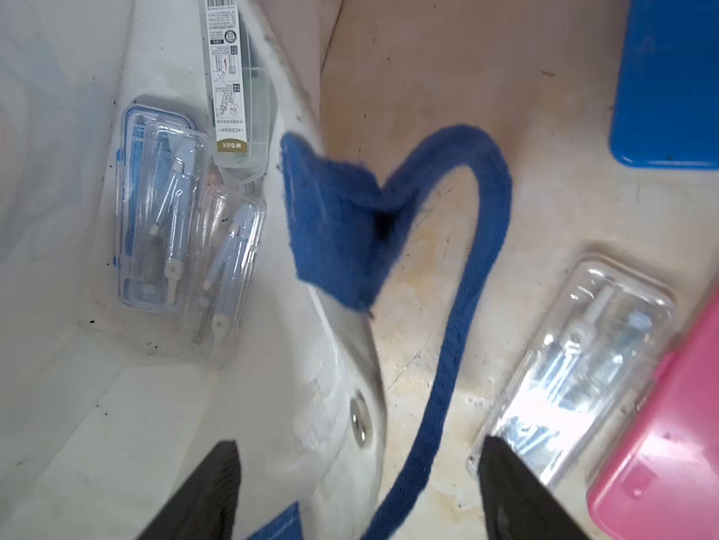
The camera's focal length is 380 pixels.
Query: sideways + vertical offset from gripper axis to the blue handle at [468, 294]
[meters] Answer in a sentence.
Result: To line the gripper up with the blue handle at [468, 294] in its own frame, it should move 0.072 metres to the right and 0.036 metres down.
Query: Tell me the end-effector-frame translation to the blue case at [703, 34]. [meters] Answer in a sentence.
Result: Relative to the gripper's fingertips, the blue case at [703, 34] is positioned 0.146 metres to the right, 0.093 metres up and 0.117 metres forward.
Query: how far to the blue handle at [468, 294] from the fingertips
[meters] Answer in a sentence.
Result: Measured from the fingertips, the blue handle at [468, 294] is 0.156 metres away.
